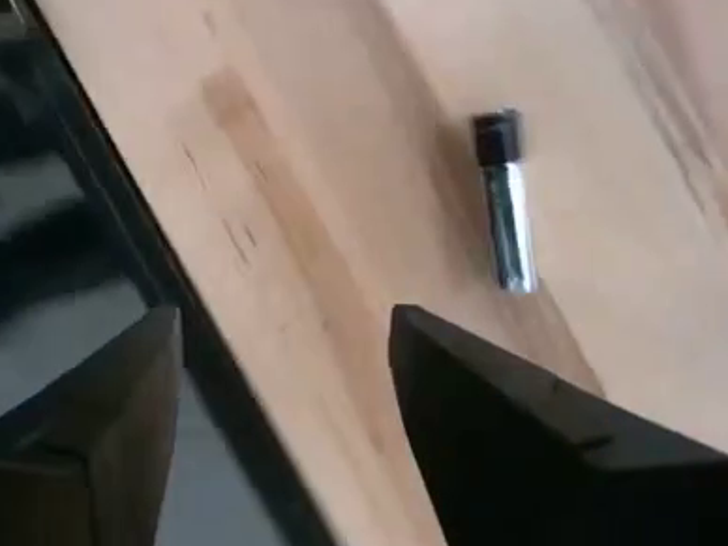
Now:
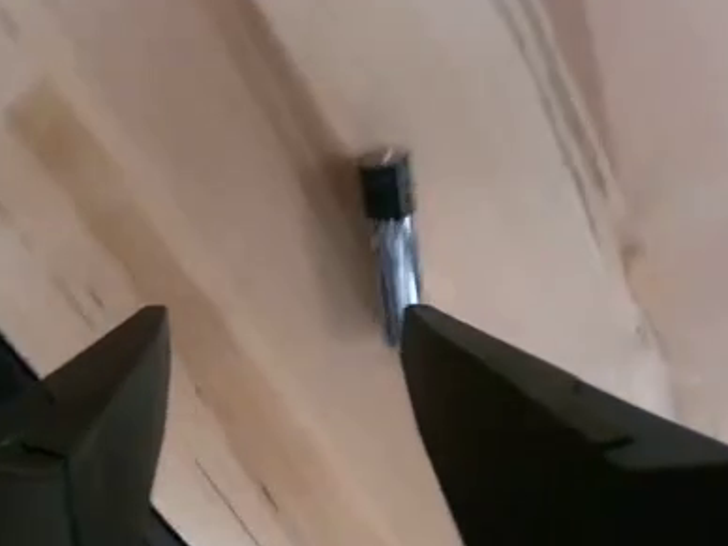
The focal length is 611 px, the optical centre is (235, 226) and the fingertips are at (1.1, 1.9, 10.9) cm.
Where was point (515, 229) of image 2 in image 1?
[618, 189]
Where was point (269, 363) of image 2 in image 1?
[386, 303]
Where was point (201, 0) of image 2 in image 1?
[346, 5]
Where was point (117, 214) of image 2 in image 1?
[271, 168]
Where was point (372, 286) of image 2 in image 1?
[480, 233]
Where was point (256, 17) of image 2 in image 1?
[384, 18]
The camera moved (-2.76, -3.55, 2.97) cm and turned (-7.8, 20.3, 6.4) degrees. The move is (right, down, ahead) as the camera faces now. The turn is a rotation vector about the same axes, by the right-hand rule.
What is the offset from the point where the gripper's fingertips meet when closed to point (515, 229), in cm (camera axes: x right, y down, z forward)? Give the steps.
Same point in image 1: (618, 189)
Lens distortion: small
With the camera's turn undone = (618, 189) rotated by (7.8, -20.3, -6.4) degrees = (357, 88)
Parallax in x = 357 - 515 = -158 px
Pixels from centre = 357 - 235 = 122 px
Depth = (focal length * move right - pixels from centre * move ahead) / parallax = (611 * (-2.76) - 122 * 2.97) / (-158) = (-1686.36 - 362.34) / (-158) = -2048.7 / (-158) = 13.0 cm
Right of the camera = (x - centre x) * depth / focal length = (515 - 235) * 13.0 / 611 = 6.0 cm
Down from the camera = (y - centre y) * depth / focal length = (229 - 226) * 13.0 / 611 = 0.1 cm
Offset = (right, down, depth) - fingertips = (6.0, 0.1, 13.0) - (1.1, 1.9, 10.9) = (4.9, -1.8, 2.1) cm
If I closed now, would that point be between the fingertips? no
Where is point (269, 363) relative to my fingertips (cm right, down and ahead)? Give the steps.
Same point in image 1: (386, 303)
Lens distortion: small
With the camera's turn undone = (386, 303) rotated by (7.8, -20.3, -6.4) degrees = (169, 213)
Parallax in y = 213 - 363 = -150 px
Pixels from centre = 213 - 226 = -13 px
Depth = (focal length * move down - pixels from centre * move ahead) / parallax = (611 * (-3.55) - (-13) * 2.97) / (-150) = (-2169.05 - (-38.61)) / (-150) = -2130.44 / (-150) = 14.2 cm
Right of the camera = (x - centre x) * depth / focal length = (269 - 235) * 14.2 / 611 = 0.8 cm
Down from the camera = (y - centre y) * depth / focal length = (363 - 226) * 14.2 / 611 = 3.2 cm
Offset = (right, down, depth) - fingertips = (0.8, 3.2, 14.2) - (1.1, 1.9, 10.9) = (-0.3, 1.3, 3.3) cm
If I closed now, would that point be between the fingertips? no
